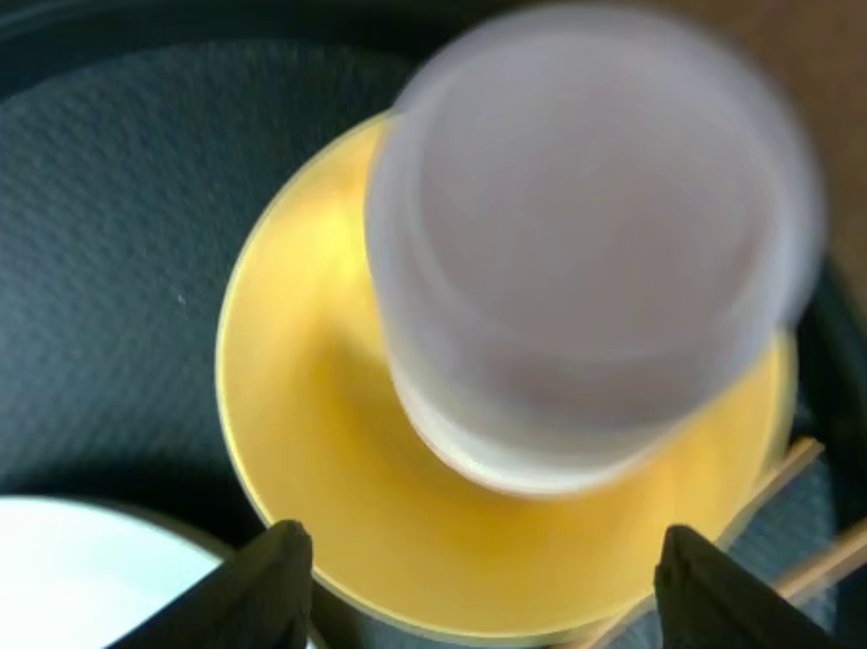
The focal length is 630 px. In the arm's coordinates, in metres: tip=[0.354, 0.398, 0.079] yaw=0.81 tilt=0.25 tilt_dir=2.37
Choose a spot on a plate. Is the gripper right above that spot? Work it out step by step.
Plate: at (474, 565)
Going straight down, the gripper lands at: (480, 434)
Gap right in the picture ≈ -0.002 m
Gap up in the picture ≈ -0.040 m
Picture right, in the arm's axes = (cos(yaw), sin(yaw)) = (cos(0.81), sin(0.81)) = (0.689, 0.724)
Picture up, in the arm's axes = (-sin(yaw), cos(yaw)) = (-0.724, 0.689)
Move = gap right * picture right + gap up * picture up = -0.002 * (0.689, 0.724) + (-0.040) * (-0.724, 0.689) = (0.028, -0.029) m
New position = tip + move = (0.354, 0.398) + (0.028, -0.029) = (0.382, 0.369) m
Length of the move = sqrt(0.028^2 + (-0.029)^2) = 0.040 m
Lined up (within 0.02 m)? 0.040 >= 0.02, so no
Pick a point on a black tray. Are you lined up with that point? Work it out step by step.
Black tray: at (97, 122)
Going straight down, the gripper lands at: (480, 434)
Gap right in the picture ≈ -0.105 m
Gap up in the picture ≈ 0.075 m
Picture right, in the arm's axes = (cos(yaw), sin(yaw)) = (cos(0.81), sin(0.81)) = (0.689, 0.724)
Picture up, in the arm's axes = (-sin(yaw), cos(yaw)) = (-0.724, 0.689)
Move = gap right * picture right + gap up * picture up = -0.105 * (0.689, 0.724) + 0.075 * (-0.724, 0.689) = (-0.127, -0.024) m
New position = tip + move = (0.354, 0.398) + (-0.127, -0.024) = (0.227, 0.374) m
Length of the move = sqrt((-0.127)^2 + (-0.024)^2) = 0.129 m
Lined up (within 0.02 m)? 0.129 >= 0.02, so no
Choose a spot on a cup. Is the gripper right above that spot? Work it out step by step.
Cup: at (594, 208)
Going straight down, the gripper lands at: (480, 434)
Gap right in the picture ≈ 0.022 m
Gap up in the picture ≈ 0.052 m
Picture right, in the arm's axes = (cos(yaw), sin(yaw)) = (cos(0.81), sin(0.81)) = (0.689, 0.724)
Picture up, in the arm's axes = (-sin(yaw), cos(yaw)) = (-0.724, 0.689)
Move = gap right * picture right + gap up * picture up = 0.022 * (0.689, 0.724) + 0.052 * (-0.724, 0.689) = (-0.022, 0.052) m
New position = tip + move = (0.354, 0.398) + (-0.022, 0.052) = (0.332, 0.450) m
Length of the move = sqrt((-0.022)^2 + 0.052^2) = 0.056 m
Lined up (within 0.02 m)? 0.056 >= 0.02, so no
